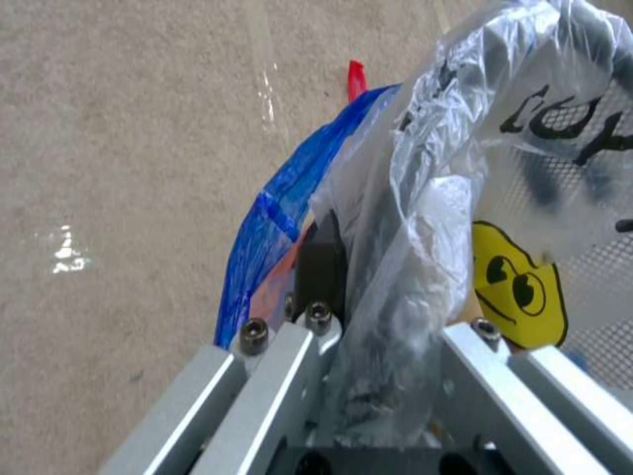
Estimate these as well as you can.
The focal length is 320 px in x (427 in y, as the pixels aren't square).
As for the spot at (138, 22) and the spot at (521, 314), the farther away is the spot at (138, 22).
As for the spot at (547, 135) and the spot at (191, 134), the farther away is the spot at (191, 134).
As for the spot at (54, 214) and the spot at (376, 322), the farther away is the spot at (54, 214).
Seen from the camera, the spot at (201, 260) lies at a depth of 43.6 cm.
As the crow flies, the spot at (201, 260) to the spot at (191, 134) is 14.3 cm.
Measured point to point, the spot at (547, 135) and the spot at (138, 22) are 54.0 cm apart.
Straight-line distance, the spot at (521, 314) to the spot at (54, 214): 47.0 cm.
